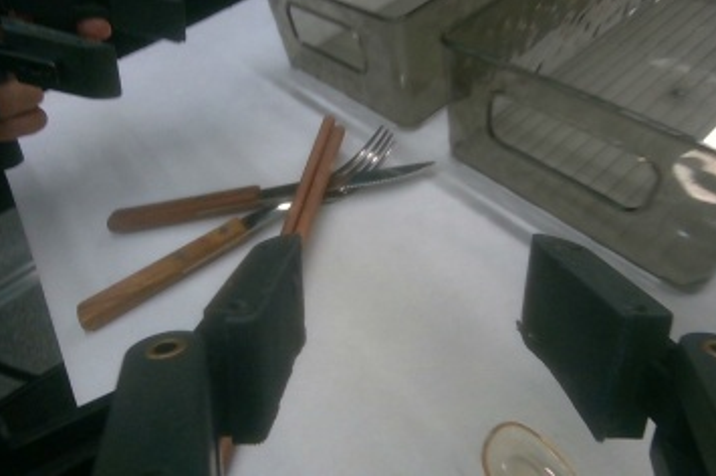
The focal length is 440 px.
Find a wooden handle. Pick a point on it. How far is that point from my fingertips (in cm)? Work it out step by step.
Where the fingertips would meet: at (409, 259), depth ≈ 11.2 cm
Wooden handle: at (148, 216), depth ≈ 27.0 cm
Forward = object depth − fingertip depth = 27.0 − 11.2 = 15.8 cm
Right of the fingertips ≈ -14.9 cm
Down from the fingertips ≈ -1.7 cm
Straight-line distance = √(forward² + right² + down²) = √(15.8² + (-14.9)² + (-1.7)²) = 21.8 cm
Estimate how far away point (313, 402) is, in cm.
19.2
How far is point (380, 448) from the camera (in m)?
0.177
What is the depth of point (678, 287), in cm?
19.6
